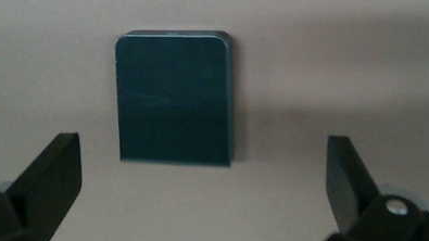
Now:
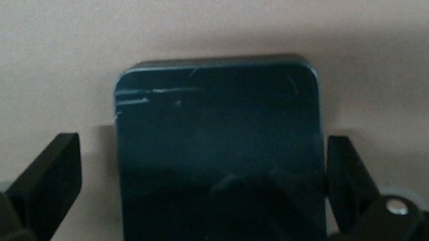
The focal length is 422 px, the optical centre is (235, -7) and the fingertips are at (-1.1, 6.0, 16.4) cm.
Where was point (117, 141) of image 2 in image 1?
[117, 90]
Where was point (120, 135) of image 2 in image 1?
[118, 85]
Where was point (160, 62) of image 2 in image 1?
[153, 31]
